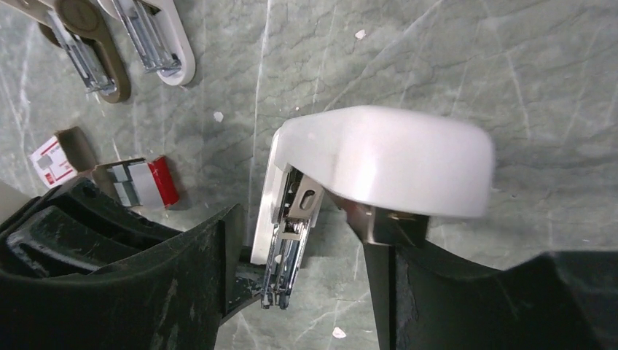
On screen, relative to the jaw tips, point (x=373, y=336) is lower.
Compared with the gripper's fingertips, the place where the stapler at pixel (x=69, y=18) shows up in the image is higher.
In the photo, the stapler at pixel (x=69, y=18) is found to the left of the gripper.
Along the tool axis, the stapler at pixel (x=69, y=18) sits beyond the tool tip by 0.112 meters.
